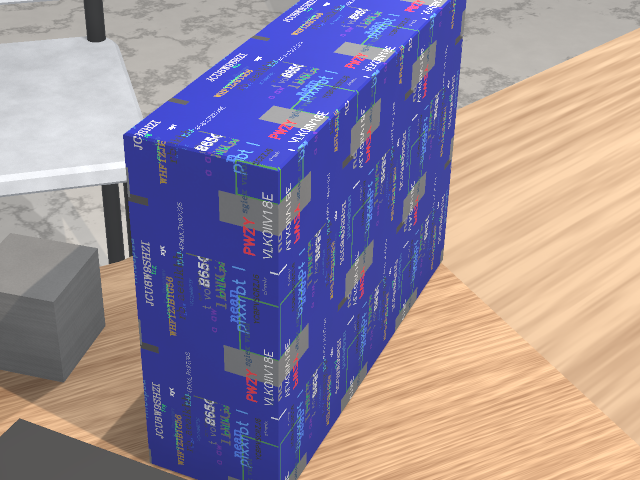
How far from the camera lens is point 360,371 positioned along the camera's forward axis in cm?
53.5

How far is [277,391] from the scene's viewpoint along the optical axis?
17.30 inches

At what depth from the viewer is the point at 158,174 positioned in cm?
41.1

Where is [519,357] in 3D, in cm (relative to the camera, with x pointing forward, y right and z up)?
(56.1, 9.7, -5.7)

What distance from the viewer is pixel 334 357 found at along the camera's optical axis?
1.620 ft

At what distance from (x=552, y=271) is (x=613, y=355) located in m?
0.08

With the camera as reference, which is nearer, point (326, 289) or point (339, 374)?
point (326, 289)

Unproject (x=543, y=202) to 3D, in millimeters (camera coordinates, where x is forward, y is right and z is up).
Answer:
(692, 134, 23)

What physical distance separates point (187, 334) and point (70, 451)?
0.217ft

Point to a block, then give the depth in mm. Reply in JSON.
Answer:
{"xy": [48, 305], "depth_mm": 515}

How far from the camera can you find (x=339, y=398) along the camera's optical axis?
1.688 ft

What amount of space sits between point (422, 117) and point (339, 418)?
0.14 meters

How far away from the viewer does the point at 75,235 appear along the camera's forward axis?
2126 millimetres

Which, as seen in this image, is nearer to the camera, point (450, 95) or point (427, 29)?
point (427, 29)

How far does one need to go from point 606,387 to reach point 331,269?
0.17 metres

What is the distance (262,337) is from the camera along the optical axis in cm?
42.9

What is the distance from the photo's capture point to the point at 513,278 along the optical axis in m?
0.62

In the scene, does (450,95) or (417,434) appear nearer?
(417,434)
